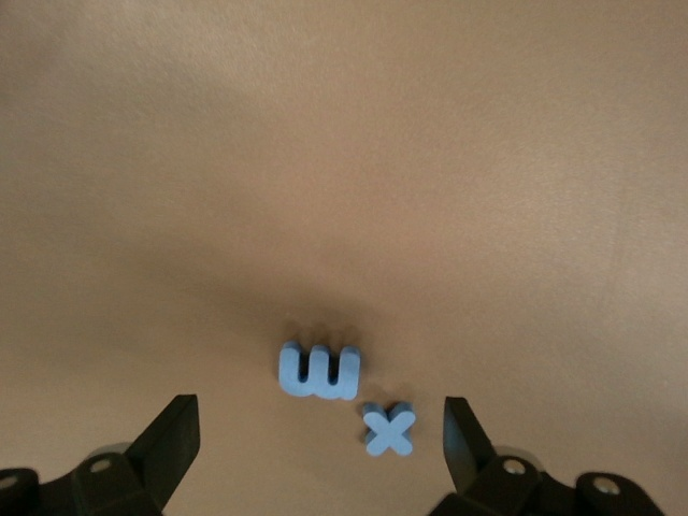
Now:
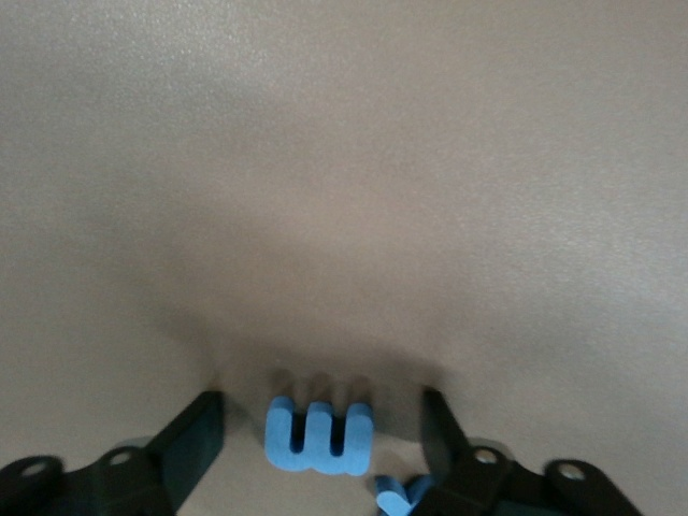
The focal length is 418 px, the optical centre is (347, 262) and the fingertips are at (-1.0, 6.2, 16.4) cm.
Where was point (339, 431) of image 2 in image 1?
[335, 366]
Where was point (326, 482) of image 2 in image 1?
[325, 404]
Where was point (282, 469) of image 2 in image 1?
[291, 394]
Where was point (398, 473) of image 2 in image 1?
[380, 400]
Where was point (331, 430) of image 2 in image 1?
[328, 366]
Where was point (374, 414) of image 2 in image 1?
[361, 354]
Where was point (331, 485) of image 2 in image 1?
[329, 406]
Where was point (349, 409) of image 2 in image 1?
[342, 350]
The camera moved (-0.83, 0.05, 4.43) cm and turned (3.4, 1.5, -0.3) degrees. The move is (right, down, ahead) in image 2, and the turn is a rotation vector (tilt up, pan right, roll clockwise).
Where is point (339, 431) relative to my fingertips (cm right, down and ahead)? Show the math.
Same point in image 1: (335, 366)
Lens distortion: small
Corrected for the turn = (335, 366) rotated by (-3.4, -1.5, 0.3) degrees = (323, 393)
Shift in y = 393 - 431 = -38 px
Pixels from centre = 393 - 262 = 131 px
Depth = (focal length * move down - pixels from centre * move ahead) / shift = (418 * 0.05 - 131 * 4.43) / (-38) = (20.9 - 580.33) / (-38) = -559.43 / (-38) = 14.7 cm
Right of the camera = (x - centre x) * depth / focal length = (339 - 347) * 14.7 / 418 = -0.3 cm
Down from the camera = (y - centre y) * depth / focal length = (431 - 262) * 14.7 / 418 = 5.9 cm
Offset = (right, down, depth) - fingertips = (-0.3, 5.9, 14.7) - (-1.0, 6.2, 16.4) = (0.7, -0.3, -1.7) cm
Between the fingers? yes
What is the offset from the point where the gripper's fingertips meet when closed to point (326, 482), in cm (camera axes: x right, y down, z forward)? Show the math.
Same point in image 1: (325, 404)
Lens distortion: small
Corrected for the turn = (325, 404) rotated by (-3.4, -1.5, 0.3) degrees = (313, 432)
Shift in y = 432 - 482 = -50 px
Pixels from centre = 432 - 262 = 170 px
Depth = (focal length * move down - pixels from centre * move ahead) / shift = (418 * 0.05 - 170 * 4.43) / (-50) = (20.9 - 753.1) / (-50) = -732.2 / (-50) = 14.6 cm
Right of the camera = (x - centre x) * depth / focal length = (326 - 347) * 14.6 / 418 = -0.7 cm
Down from the camera = (y - centre y) * depth / focal length = (482 - 262) * 14.6 / 418 = 7.7 cm
Offset = (right, down, depth) - fingertips = (-0.7, 7.7, 14.6) - (-1.0, 6.2, 16.4) = (0.3, 1.5, -1.8) cm
Between the fingers? maybe
